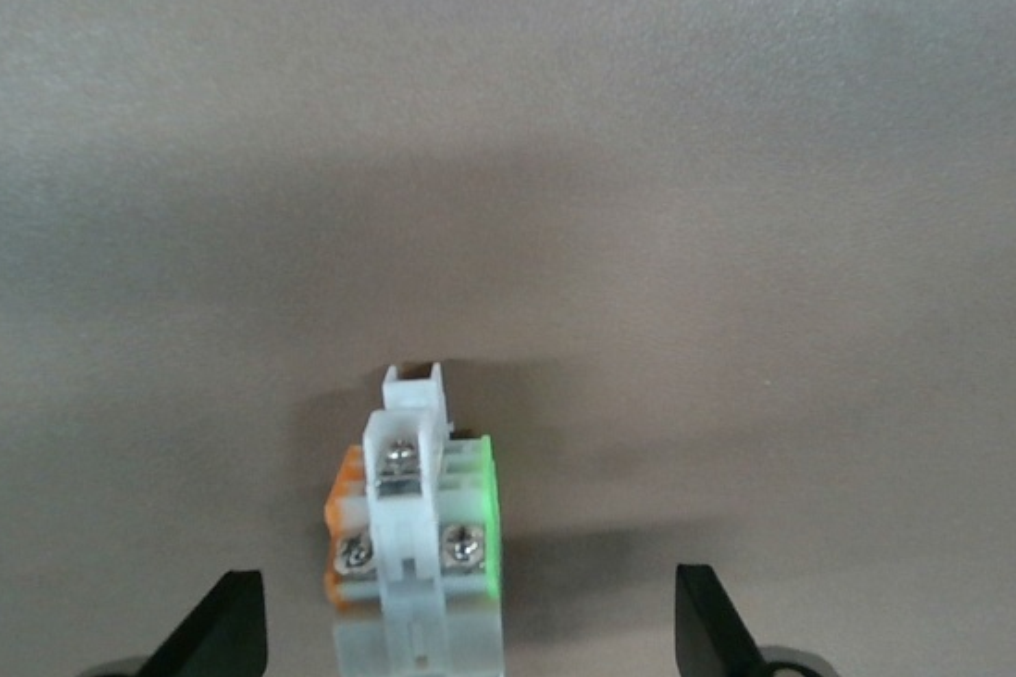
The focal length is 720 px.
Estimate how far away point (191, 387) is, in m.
0.146
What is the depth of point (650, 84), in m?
0.132
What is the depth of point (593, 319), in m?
0.145
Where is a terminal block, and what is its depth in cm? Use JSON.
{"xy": [411, 579], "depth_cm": 12.3}
